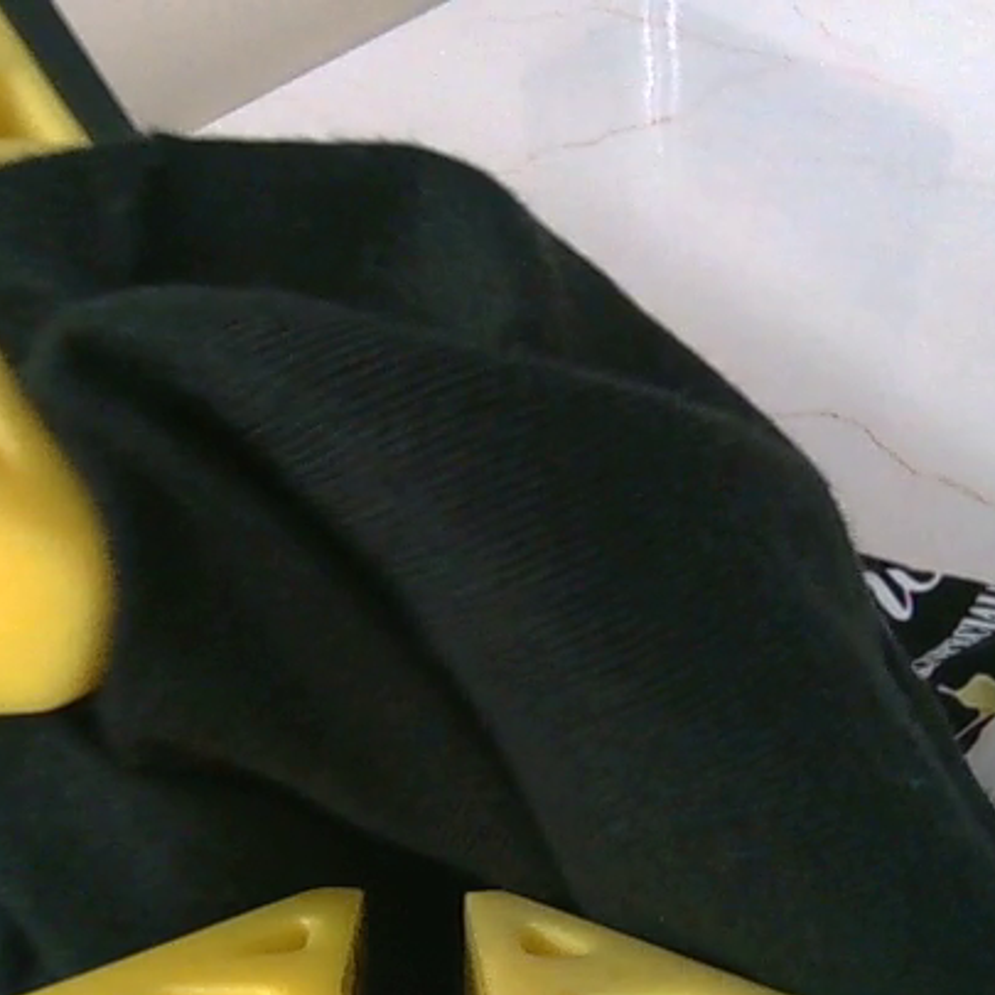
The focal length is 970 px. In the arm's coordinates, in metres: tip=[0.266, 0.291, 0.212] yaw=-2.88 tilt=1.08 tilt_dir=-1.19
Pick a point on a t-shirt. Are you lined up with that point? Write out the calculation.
T-shirt: at (556, 615)
Where the gripper would land if it went straight down: (416, 934)
Error right in the picture ≈ 0.018 m
Error up in the picture ≈ 0.009 m
Picture right, in the arm's axes = (cos(yaw), sin(yaw)) = (cos(-2.88), sin(-2.88)) = (-0.966, -0.259)
Picture up, in the arm's axes = (-sin(yaw), cos(yaw)) = (0.259, -0.966)
Move = error right * picture right + error up * picture up = 0.018 * (-0.966, -0.259) + 0.009 * (0.259, -0.966) = (-0.015, -0.013) m
Target = tip + move = (0.266, 0.291) + (-0.015, -0.013) = (0.251, 0.278) m
Distance to move = sqrt((-0.015)^2 + (-0.013)^2) = 0.01985 m
Lined up (within 0.02 m)? 0.01985 < 0.02, so yes
